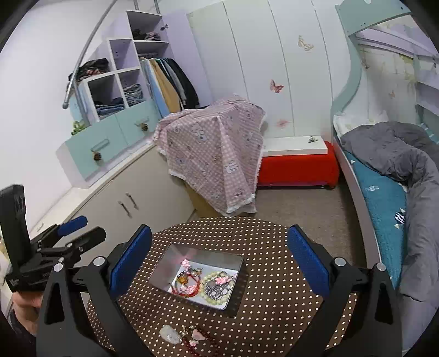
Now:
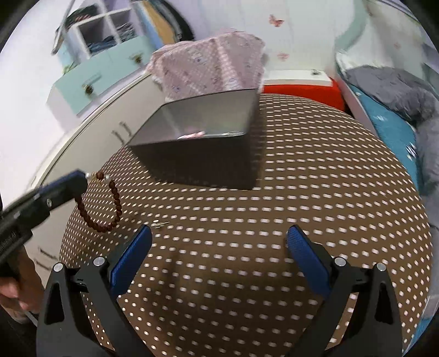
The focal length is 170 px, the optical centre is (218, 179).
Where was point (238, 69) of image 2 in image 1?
[238, 145]
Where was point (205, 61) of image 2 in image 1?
[207, 139]
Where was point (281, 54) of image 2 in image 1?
[280, 121]
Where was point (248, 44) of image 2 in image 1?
[249, 115]
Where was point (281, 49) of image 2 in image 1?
[280, 116]
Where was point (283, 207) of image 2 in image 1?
[248, 329]
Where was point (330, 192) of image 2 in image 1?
[280, 321]
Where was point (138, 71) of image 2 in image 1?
[145, 139]
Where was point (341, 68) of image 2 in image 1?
[337, 132]
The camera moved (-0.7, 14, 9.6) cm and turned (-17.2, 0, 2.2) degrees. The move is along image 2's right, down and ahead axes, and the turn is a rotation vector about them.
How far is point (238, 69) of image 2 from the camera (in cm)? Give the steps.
Same point in image 1: (238, 145)
Lens distortion: too large to triangulate
Depth by eye: about 84.9 cm
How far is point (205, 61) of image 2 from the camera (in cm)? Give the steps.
Same point in image 1: (207, 139)
Lens distortion: too large to triangulate
Depth by eye: about 77.2 cm
